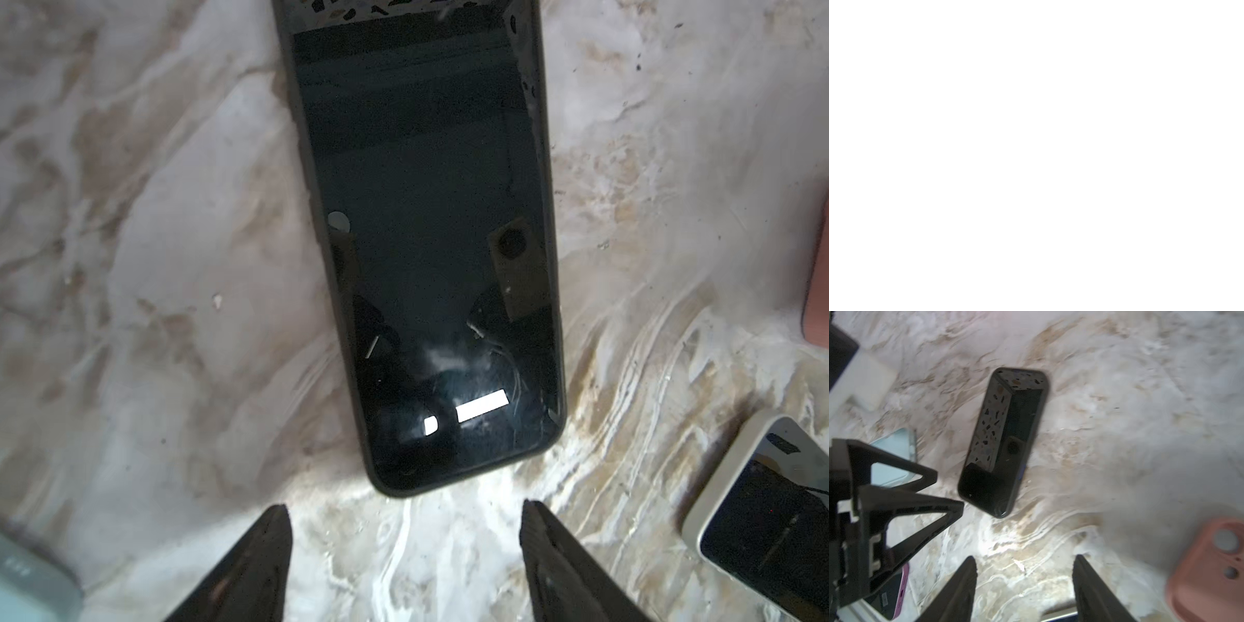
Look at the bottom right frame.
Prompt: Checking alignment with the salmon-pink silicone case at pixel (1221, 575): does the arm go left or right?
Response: Right.

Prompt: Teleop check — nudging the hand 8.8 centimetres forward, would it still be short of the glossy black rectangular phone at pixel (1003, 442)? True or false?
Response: True.

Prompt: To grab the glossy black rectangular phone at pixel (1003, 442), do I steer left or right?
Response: Left.

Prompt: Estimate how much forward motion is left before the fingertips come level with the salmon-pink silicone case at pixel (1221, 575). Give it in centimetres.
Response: 0.8 centimetres.

